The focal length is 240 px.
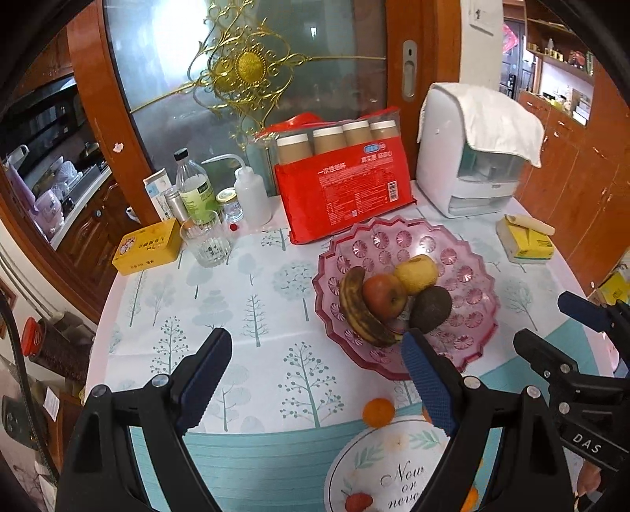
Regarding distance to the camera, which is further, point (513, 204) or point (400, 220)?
point (513, 204)

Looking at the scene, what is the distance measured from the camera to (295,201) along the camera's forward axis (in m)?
0.407

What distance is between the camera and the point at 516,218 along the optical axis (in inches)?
14.33

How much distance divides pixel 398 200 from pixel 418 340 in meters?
0.438

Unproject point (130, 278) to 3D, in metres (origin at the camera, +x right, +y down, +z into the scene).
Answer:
(-0.441, 0.028, 0.461)

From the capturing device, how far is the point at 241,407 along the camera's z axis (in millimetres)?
288

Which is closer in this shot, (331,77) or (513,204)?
(331,77)

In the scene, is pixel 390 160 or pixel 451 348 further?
pixel 390 160

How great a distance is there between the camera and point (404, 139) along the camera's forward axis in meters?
0.512

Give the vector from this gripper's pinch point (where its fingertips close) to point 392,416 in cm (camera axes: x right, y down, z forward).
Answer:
(9.7, 14.7, 11.4)

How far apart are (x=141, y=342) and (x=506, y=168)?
84.1 cm

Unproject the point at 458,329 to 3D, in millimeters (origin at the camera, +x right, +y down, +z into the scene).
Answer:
(212, 90, 299)

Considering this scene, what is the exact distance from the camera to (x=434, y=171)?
17.70 inches

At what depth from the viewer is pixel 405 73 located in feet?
1.280

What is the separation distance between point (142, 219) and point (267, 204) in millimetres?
425

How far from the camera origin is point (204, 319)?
0.382 metres

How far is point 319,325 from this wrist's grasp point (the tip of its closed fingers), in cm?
23.8

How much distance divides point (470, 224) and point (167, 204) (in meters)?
0.736

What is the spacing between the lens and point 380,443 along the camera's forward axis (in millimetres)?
242

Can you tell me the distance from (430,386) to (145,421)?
0.328 ft

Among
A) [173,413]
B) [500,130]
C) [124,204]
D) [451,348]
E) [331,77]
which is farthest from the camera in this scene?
[124,204]

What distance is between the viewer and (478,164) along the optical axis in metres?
0.374

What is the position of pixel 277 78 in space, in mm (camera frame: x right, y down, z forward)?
(-75, -398, 394)

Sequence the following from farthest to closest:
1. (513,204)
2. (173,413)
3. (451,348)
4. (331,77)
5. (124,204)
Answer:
1. (124,204)
2. (513,204)
3. (331,77)
4. (451,348)
5. (173,413)

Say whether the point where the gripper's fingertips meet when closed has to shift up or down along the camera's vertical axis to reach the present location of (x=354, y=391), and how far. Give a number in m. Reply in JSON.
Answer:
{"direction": "down", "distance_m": 0.133}

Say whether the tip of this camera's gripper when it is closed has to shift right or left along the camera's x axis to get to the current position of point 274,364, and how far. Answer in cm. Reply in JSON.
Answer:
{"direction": "left", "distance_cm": 5.6}

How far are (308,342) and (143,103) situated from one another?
24.29 inches
